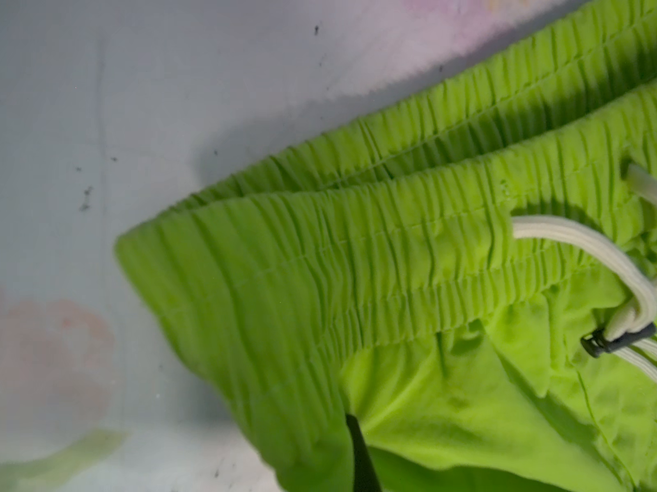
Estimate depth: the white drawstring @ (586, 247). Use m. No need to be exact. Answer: 0.10 m.
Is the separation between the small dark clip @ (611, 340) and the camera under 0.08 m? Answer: No.
